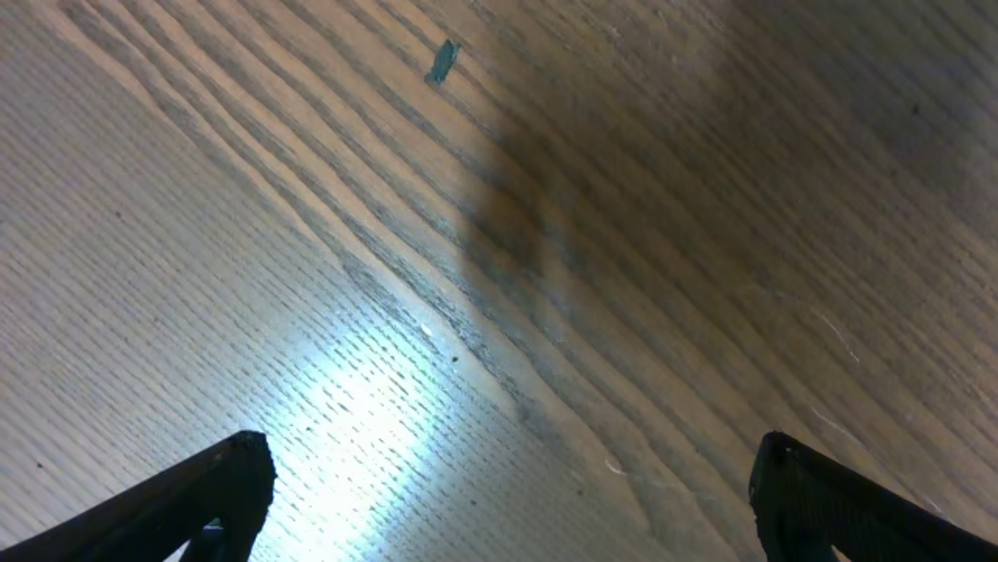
The up/down move of the end effector in its own frame that lines it up with the small dark fleck at column 448, row 52 is 2.6 inches up.
Looking down the gripper's axis, the fingertips are behind the small dark fleck at column 448, row 52 by 4.3 inches.
The sideways correction needed to align the end effector with the small dark fleck at column 448, row 52 is 0.7 inches to the left.
